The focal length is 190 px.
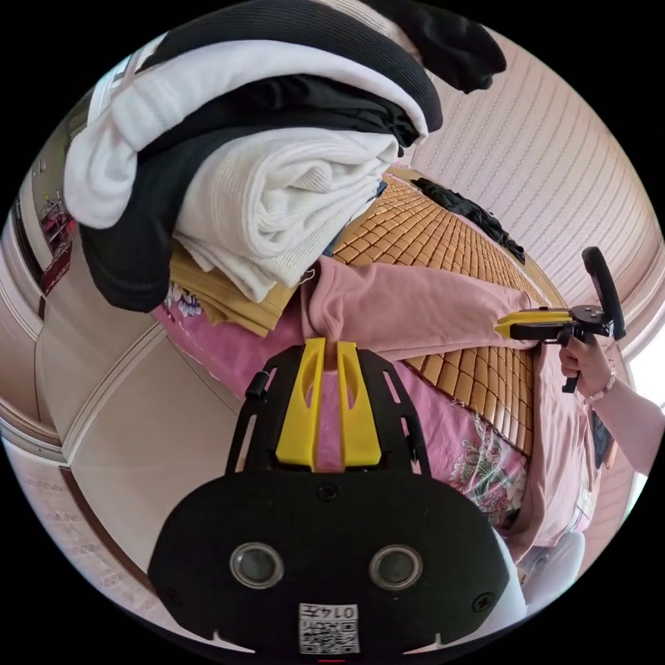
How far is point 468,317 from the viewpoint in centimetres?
25.9

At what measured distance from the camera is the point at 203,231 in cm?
7.8

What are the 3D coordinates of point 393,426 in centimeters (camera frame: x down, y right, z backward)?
(3.4, 2.3, -7.1)

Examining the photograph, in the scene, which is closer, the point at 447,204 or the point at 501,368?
the point at 501,368

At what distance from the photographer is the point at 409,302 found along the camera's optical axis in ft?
0.786

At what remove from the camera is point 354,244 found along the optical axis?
29.3cm

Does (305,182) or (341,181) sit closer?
(305,182)

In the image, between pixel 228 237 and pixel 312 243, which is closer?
pixel 228 237

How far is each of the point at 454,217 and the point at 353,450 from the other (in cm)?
93.6

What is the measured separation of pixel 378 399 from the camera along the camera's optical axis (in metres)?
0.082

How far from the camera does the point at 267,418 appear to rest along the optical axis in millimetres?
73

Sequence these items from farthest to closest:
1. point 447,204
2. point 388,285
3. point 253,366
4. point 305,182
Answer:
point 447,204 > point 388,285 > point 253,366 > point 305,182

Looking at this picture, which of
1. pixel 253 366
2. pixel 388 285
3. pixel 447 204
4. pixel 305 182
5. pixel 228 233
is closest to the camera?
pixel 228 233

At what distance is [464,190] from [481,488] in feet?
6.716

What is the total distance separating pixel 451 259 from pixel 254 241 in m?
0.445

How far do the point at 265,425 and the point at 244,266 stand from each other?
119 mm

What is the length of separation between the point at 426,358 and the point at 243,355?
0.204 metres

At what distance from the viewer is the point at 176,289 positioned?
200 mm

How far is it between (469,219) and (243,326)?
1.107m

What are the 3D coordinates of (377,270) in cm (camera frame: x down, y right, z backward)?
(-9.4, 6.0, -25.0)

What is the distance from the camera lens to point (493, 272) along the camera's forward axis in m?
0.431

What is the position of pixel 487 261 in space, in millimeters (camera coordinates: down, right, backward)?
(-244, 475, -463)

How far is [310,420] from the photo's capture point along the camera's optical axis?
73 millimetres
